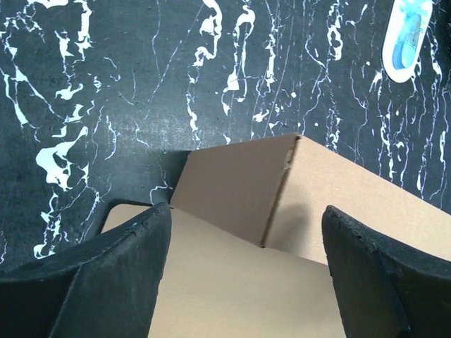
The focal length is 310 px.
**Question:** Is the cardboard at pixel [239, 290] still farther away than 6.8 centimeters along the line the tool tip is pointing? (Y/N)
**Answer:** N

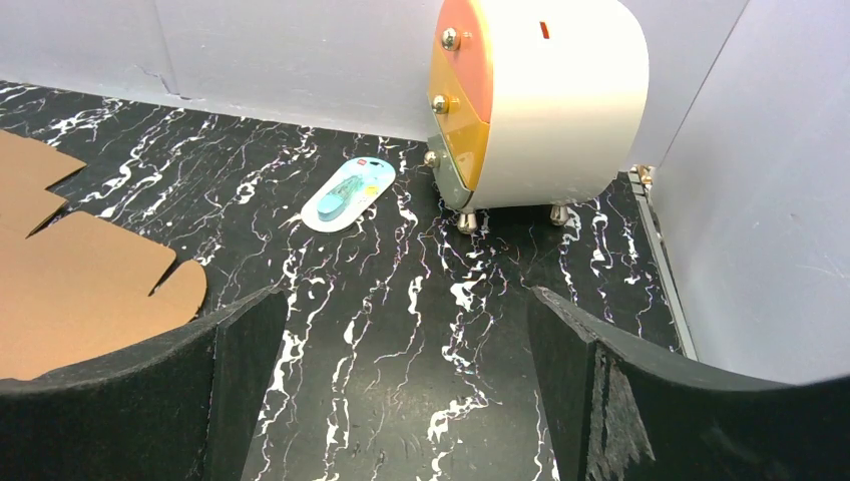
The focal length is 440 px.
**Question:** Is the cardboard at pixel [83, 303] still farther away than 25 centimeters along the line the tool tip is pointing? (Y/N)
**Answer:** N

